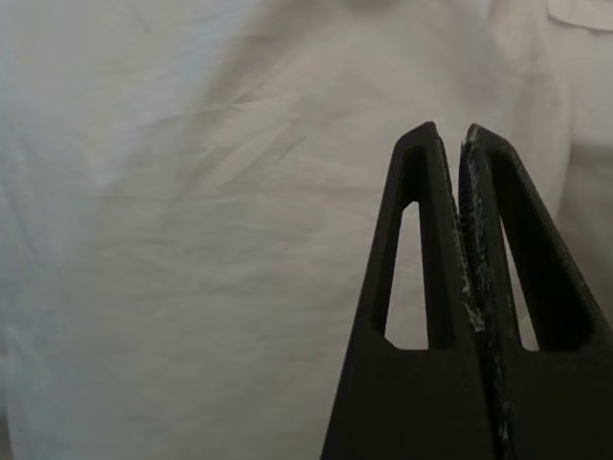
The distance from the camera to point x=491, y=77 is 11.8 inches.
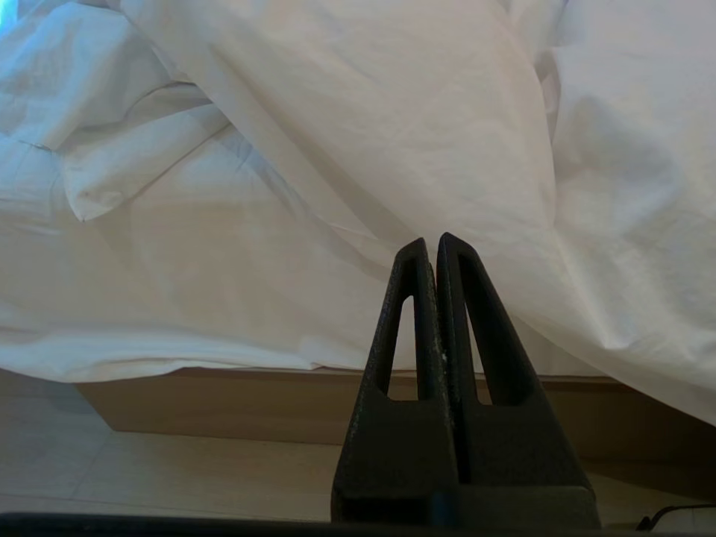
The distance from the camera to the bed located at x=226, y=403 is 30.3 inches.
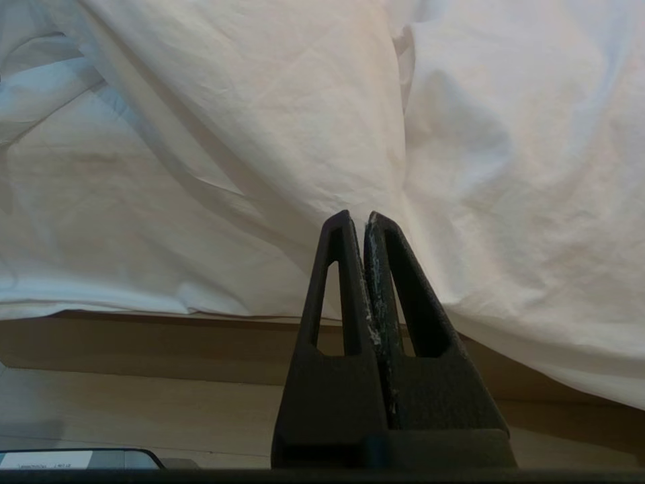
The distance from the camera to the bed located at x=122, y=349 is 29.2 inches.
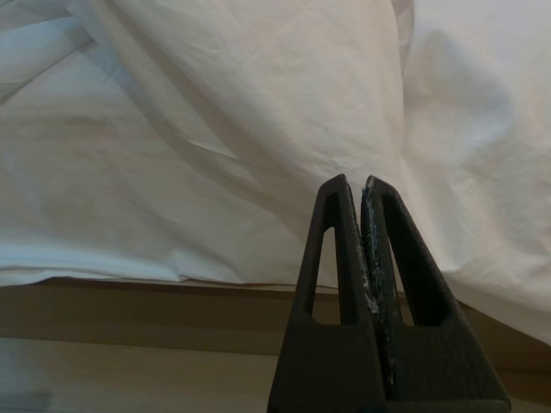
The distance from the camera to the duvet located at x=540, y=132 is 12.3 inches.
